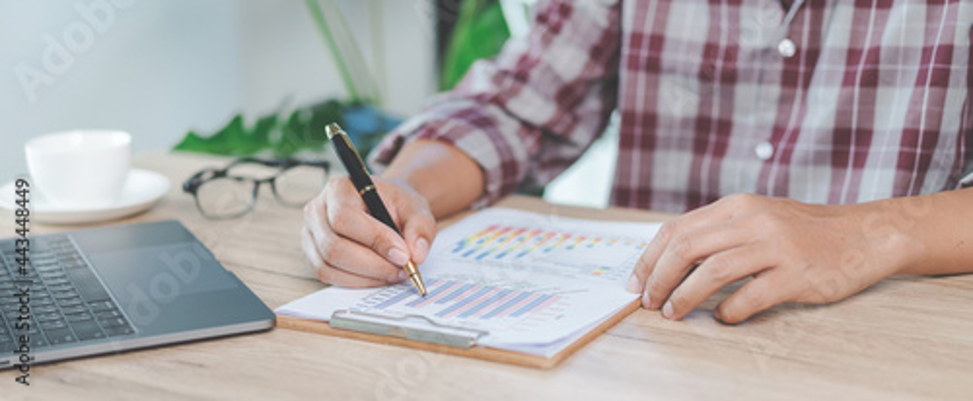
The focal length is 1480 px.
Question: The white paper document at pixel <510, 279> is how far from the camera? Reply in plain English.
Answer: The white paper document at pixel <510, 279> appears at a camera distance of 1078 millimetres.

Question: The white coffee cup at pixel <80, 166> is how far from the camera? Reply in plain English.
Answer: The white coffee cup at pixel <80, 166> appears at a camera distance of 1255 millimetres.

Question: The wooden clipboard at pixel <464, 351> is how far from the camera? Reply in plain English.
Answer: The wooden clipboard at pixel <464, 351> appears at a camera distance of 955 millimetres.

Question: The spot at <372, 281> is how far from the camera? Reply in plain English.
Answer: The spot at <372, 281> appears at a camera distance of 1071 millimetres.

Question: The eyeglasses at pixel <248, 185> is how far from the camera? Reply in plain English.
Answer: The eyeglasses at pixel <248, 185> appears at a camera distance of 1409 millimetres.

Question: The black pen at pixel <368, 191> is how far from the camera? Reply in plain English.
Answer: The black pen at pixel <368, 191> appears at a camera distance of 1101 millimetres.

